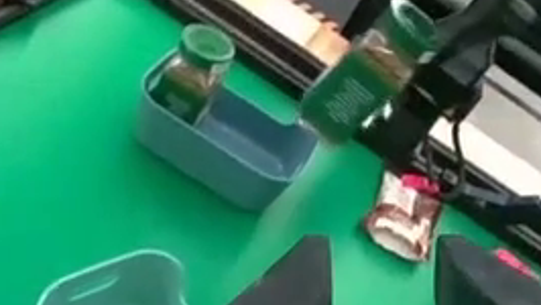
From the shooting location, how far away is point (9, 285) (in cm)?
45.3

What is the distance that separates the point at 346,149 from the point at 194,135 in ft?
0.717

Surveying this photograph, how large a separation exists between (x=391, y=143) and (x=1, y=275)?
41.9 centimetres

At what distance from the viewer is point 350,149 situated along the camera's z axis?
71.0 cm

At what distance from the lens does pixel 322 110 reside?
0.452 m

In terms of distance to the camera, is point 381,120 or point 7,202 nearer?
point 7,202

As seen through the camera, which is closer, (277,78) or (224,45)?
(224,45)

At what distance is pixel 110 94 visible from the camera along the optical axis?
2.018ft

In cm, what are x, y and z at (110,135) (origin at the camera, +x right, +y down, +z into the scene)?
(-13.6, -1.5, 58.0)

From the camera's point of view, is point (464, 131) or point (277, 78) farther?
point (464, 131)

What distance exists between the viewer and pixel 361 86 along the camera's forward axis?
43.1 centimetres

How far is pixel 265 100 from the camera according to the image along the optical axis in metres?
0.704

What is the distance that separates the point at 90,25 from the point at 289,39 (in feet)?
0.770

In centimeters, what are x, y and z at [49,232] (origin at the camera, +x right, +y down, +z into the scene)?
(-15.9, 5.8, 49.3)

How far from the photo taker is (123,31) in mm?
680

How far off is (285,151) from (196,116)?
0.321 feet

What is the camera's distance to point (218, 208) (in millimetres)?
576
